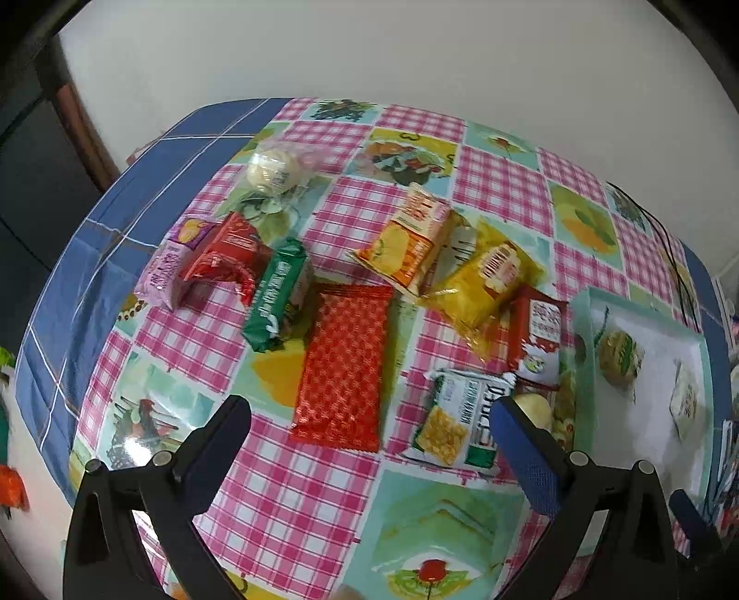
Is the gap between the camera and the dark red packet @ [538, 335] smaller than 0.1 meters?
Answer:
no
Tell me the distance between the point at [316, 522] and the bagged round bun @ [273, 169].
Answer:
approx. 29.5 centimeters
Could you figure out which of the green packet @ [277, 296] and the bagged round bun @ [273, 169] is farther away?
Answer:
the bagged round bun
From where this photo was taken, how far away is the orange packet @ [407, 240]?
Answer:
approx. 21.0 centimeters
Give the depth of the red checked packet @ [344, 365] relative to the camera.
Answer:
approx. 19.0 centimeters
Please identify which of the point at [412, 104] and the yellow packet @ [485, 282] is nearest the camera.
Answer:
the yellow packet @ [485, 282]
